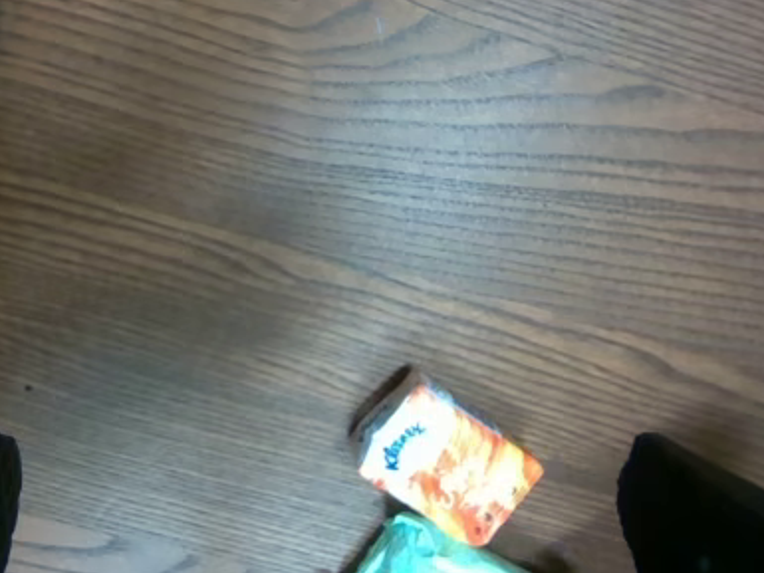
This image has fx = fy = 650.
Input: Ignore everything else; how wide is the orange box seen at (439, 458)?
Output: I'd say 50 mm.
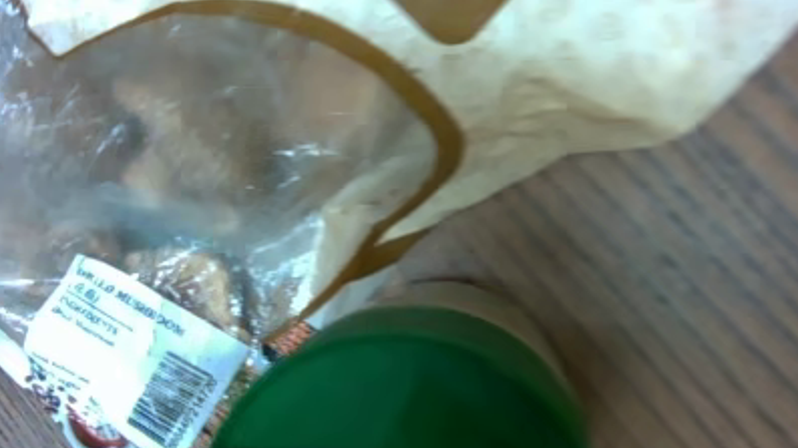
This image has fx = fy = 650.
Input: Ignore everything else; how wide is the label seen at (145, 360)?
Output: I'd say 33 mm.
